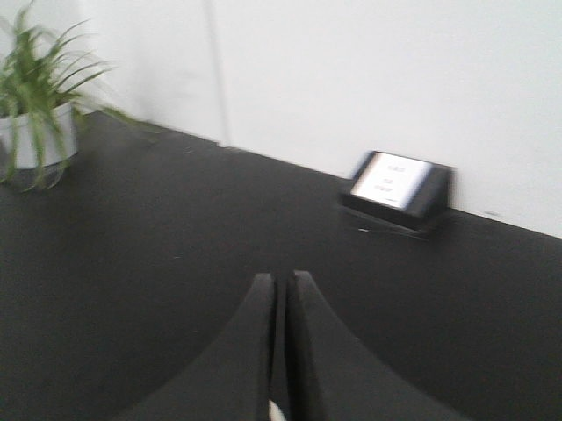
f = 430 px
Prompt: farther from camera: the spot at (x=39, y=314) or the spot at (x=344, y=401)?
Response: The spot at (x=39, y=314).

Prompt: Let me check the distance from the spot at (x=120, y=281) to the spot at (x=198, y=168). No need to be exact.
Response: 394 mm.

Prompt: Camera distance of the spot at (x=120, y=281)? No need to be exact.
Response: 598 mm.

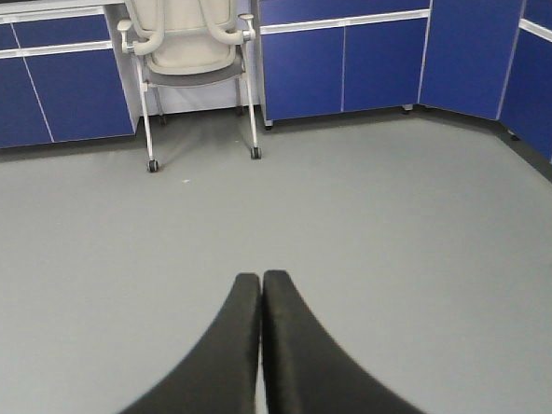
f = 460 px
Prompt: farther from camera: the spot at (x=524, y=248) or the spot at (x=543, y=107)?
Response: The spot at (x=543, y=107).

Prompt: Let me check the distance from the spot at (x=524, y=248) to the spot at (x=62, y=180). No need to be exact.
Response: 1841 mm.

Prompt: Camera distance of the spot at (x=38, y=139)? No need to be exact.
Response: 2154 mm.

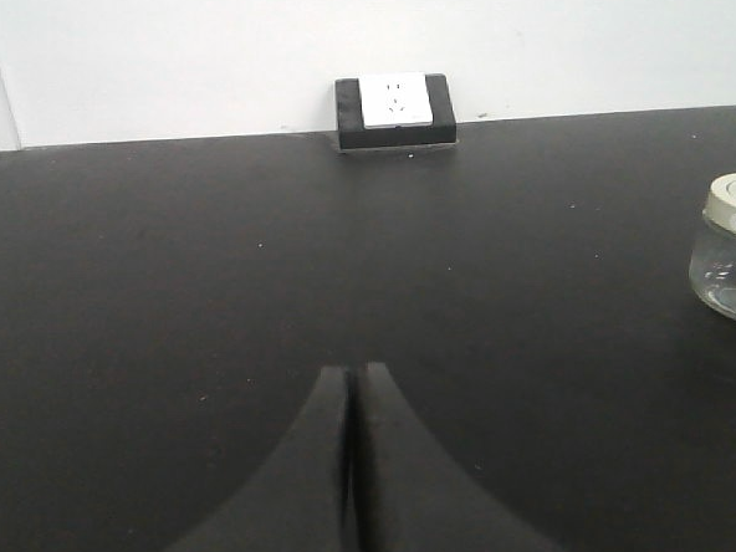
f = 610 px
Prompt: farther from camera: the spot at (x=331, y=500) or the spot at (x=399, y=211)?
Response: The spot at (x=399, y=211).

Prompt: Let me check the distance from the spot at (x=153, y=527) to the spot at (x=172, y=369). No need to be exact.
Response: 114 mm.

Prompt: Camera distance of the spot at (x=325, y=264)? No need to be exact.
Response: 493 mm.

